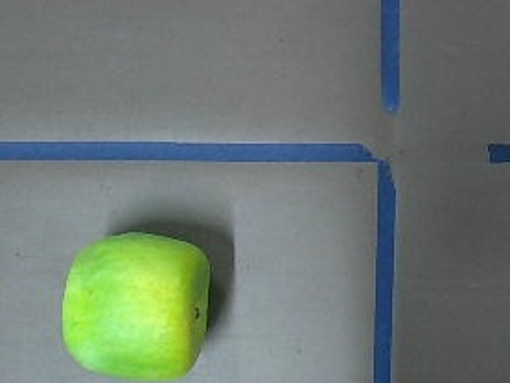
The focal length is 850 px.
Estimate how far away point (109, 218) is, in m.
0.478
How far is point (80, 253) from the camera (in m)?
0.482
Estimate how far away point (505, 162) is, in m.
0.471
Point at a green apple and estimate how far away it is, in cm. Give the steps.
Position in the image: (135, 297)
Edge pixels: (128, 378), (142, 232)
Span in pixels = √((142 - 128)² + (378 - 232)²) = 147 px
Real span ≈ 7.5 cm
Depth = focal length · real span / span in pixels = 850 · 7.5 / 147 = 43.4 cm
